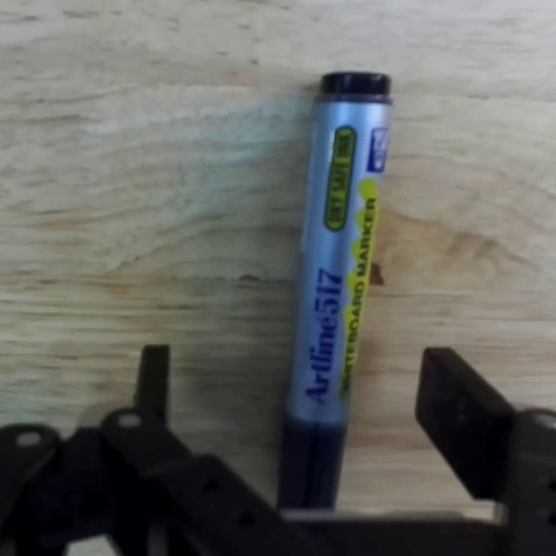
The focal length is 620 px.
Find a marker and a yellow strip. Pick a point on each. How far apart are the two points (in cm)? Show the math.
Marker: pixel (349, 140), depth ≈ 14.5 cm
Yellow strip: pixel (369, 186), depth ≈ 14.8 cm
Gap across the image ≈ 1.2 cm
Depth gap = 14.8 - 14.5 = 0.3 cm
Distance = √(gap across the image² + depth gap²) = √(1.2² + 0.3²) = 1.2 cm
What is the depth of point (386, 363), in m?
0.180
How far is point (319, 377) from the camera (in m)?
0.160
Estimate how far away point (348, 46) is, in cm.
15.6
